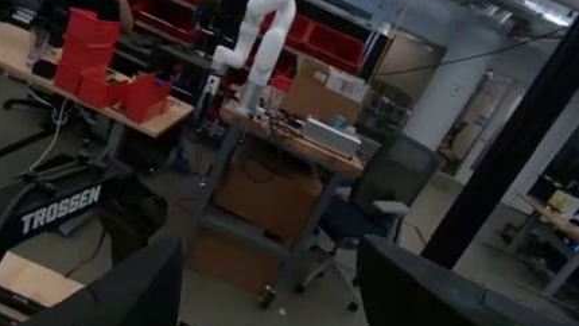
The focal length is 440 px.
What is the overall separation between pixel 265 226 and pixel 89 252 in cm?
99.7

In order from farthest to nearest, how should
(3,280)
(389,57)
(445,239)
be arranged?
(389,57) > (3,280) > (445,239)

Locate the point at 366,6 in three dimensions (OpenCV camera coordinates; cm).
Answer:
(92.0, -190.8, 553.9)

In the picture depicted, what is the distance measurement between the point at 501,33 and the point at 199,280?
16.518ft

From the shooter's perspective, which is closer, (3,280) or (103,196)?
(103,196)

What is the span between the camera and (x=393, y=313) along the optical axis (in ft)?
0.296

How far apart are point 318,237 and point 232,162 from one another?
3.709 feet

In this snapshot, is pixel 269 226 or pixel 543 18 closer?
pixel 269 226

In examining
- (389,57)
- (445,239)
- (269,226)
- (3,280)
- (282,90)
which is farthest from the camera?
(389,57)

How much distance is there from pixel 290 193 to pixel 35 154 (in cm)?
186.5

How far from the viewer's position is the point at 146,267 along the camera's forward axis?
81 millimetres

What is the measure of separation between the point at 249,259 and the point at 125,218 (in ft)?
6.998

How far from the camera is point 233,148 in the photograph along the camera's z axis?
228.9 cm

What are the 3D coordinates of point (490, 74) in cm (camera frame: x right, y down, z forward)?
(238.1, -104.8, 556.6)

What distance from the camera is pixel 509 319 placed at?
0.225 feet

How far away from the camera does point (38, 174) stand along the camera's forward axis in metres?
0.361

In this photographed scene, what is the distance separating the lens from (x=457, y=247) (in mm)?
611

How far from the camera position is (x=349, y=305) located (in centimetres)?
300.1

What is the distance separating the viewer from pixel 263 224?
2.518m

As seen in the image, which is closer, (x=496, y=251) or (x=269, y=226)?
(x=269, y=226)

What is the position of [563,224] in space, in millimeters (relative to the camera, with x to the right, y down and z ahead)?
(3007, 688, 5159)

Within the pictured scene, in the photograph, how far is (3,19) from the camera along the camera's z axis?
2.597 meters

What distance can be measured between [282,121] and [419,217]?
3082 millimetres
